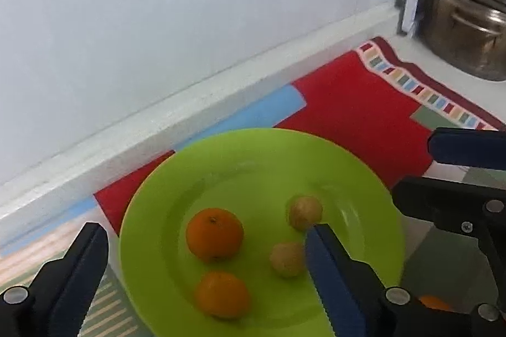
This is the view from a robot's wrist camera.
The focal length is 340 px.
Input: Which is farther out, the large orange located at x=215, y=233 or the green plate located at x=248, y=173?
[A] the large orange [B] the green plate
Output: [B]
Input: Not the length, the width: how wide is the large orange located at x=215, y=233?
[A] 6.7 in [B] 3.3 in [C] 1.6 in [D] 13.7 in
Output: [C]
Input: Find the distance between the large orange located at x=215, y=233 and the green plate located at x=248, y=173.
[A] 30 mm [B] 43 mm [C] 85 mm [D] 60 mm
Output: [C]
